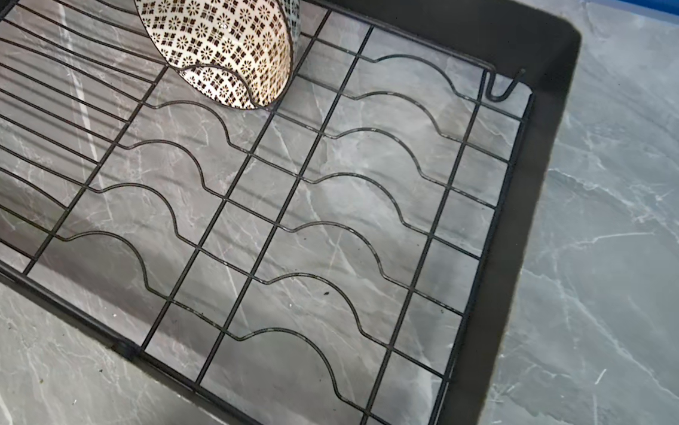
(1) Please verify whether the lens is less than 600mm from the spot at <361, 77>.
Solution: Yes.
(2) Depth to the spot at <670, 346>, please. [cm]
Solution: 28.3cm.
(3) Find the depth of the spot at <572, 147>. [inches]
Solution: 13.1in.
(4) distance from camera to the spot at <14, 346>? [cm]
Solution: 22.2cm.
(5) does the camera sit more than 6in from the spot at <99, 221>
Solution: Yes.
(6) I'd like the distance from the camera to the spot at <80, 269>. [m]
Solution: 0.245m.
